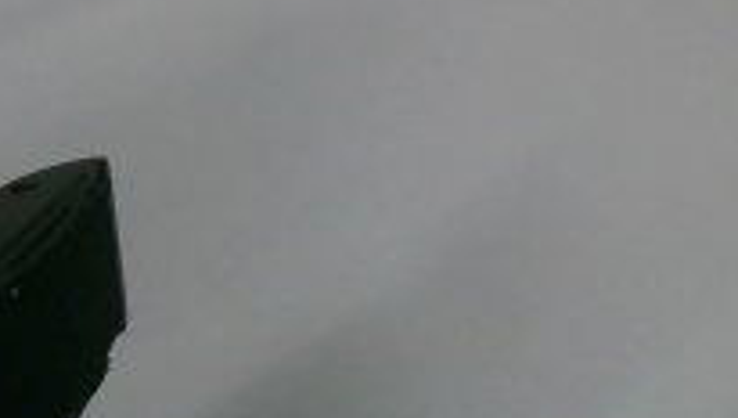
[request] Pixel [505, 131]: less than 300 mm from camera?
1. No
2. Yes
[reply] 2
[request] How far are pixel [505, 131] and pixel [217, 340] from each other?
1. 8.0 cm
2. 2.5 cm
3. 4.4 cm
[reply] 1
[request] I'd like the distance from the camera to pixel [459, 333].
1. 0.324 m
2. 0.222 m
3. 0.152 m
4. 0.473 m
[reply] 3
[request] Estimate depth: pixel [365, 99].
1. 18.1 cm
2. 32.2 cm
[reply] 1
